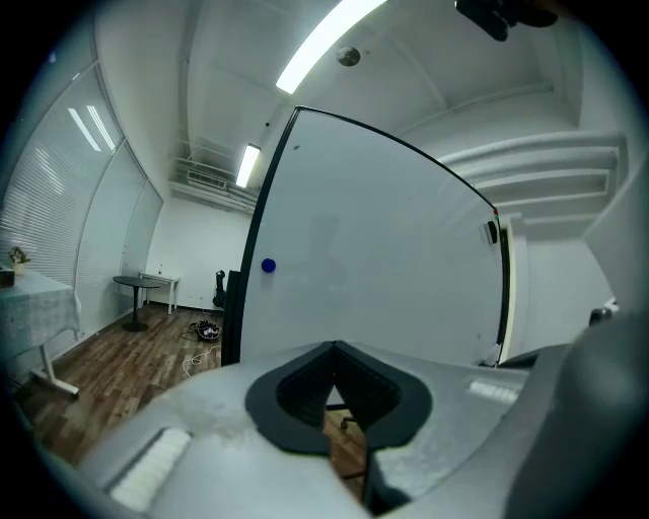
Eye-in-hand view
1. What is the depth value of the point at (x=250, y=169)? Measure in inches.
Approximately 87.4 inches.
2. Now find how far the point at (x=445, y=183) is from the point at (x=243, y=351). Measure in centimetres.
Approximately 90.2 centimetres.
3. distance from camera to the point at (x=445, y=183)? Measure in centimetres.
Approximately 51.5 centimetres.
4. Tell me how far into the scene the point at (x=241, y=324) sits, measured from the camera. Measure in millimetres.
Approximately 298 millimetres.
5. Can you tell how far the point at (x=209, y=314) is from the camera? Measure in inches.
Approximately 116.1 inches.
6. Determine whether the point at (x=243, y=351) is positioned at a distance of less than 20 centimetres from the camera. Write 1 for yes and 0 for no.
0
